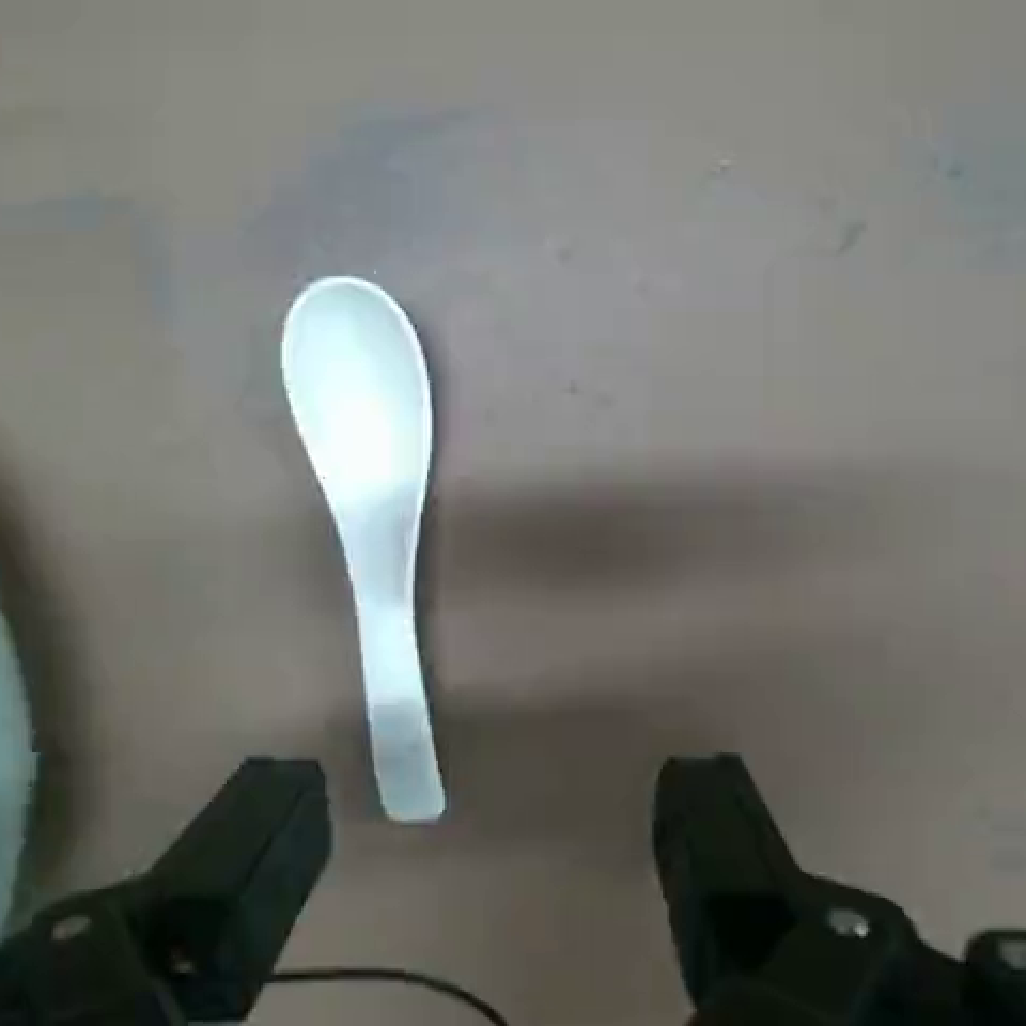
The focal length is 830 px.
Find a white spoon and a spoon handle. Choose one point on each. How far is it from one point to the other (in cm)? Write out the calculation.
White spoon: at (358, 385), depth ≈ 21.3 cm
Spoon handle: at (396, 689), depth ≈ 22.5 cm
Gap in the image plane ≈ 8.1 cm
Depth gap = 22.5 − 21.3 = 1.2 cm
Straight-line distance = √(gap in the image plane² + depth gap²) = √(8.1² + 1.2²) = 8.2 cm
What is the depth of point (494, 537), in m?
0.223
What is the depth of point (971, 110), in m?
0.210
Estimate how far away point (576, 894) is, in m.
0.236
